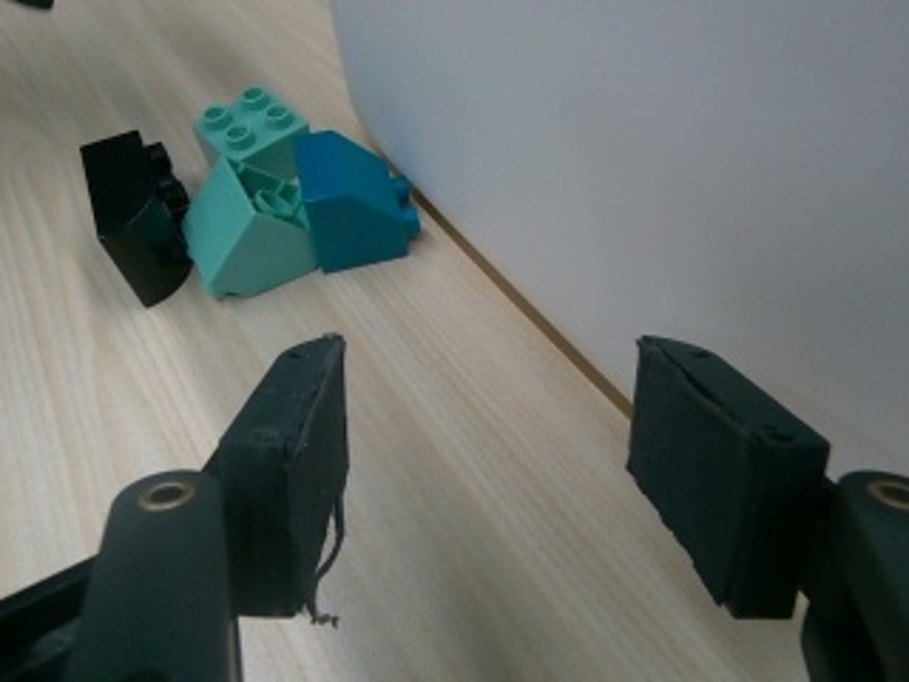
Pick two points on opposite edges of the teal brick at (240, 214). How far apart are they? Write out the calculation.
Real span: about 4.1 cm
Endpoints: (222, 160), (265, 287)
Span in pixels = sqrt((265 - 222)^2 + (287 - 160)^2) = 134 px
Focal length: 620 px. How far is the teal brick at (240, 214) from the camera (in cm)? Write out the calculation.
Depth = focal length * real span / span in pixels = 620 * 4.1 / 134 = 19.0 cm
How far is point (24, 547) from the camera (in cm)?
15.5
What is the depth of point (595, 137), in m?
0.123
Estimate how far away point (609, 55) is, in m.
0.098
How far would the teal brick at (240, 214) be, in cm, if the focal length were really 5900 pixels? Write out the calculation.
Depth = focal length * real span / span in pixels = 5900 * 4.1 / 134 = 180.5 cm
